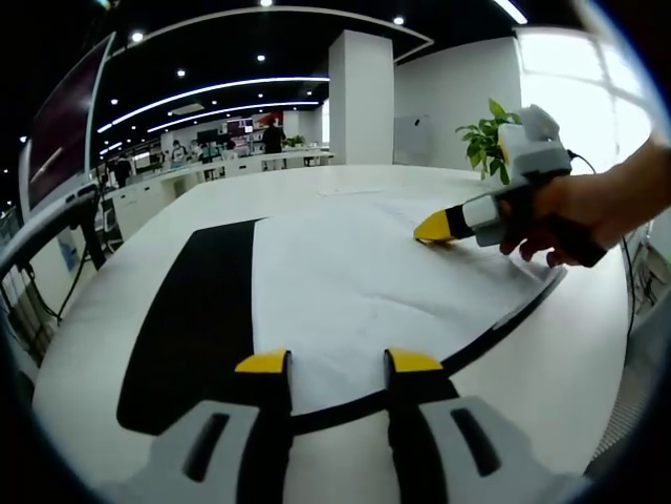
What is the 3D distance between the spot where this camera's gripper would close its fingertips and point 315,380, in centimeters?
2.2

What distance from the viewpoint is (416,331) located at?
0.13m

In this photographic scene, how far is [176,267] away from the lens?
21.4 cm

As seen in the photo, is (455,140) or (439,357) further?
(455,140)

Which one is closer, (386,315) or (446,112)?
(386,315)

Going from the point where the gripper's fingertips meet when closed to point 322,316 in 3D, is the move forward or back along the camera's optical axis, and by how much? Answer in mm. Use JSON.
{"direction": "forward", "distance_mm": 35}

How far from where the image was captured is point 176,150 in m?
4.11

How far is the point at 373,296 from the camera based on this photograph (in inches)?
6.52

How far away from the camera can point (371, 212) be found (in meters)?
0.33

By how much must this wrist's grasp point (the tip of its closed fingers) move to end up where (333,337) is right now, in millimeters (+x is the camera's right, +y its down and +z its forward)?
(-6, -4, 17)

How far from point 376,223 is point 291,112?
6.91m

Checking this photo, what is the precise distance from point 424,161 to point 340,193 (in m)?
3.12

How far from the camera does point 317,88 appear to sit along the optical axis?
5.07 m

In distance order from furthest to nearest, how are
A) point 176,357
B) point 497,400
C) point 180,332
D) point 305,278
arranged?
point 305,278 → point 180,332 → point 176,357 → point 497,400

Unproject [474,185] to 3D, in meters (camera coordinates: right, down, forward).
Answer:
(0.525, -0.254, 0.705)

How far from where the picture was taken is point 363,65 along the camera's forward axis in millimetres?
2100

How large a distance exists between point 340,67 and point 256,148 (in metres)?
2.63

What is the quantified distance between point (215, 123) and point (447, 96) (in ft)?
20.07

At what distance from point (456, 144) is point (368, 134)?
120.5 centimetres

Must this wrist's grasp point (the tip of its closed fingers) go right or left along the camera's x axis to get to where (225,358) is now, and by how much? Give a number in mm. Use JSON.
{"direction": "left", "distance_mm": 75}

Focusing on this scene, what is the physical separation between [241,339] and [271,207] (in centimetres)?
31.6

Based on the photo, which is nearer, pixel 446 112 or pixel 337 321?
pixel 337 321

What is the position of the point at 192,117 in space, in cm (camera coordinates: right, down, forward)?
(-422.1, -389.7, 447.0)

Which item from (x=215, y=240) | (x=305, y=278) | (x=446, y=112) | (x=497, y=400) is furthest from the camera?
(x=446, y=112)

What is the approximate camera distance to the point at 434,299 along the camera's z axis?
0.15m

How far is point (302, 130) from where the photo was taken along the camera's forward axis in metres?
5.95

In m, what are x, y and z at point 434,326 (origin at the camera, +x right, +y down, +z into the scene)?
(0.065, 0.050, 0.133)
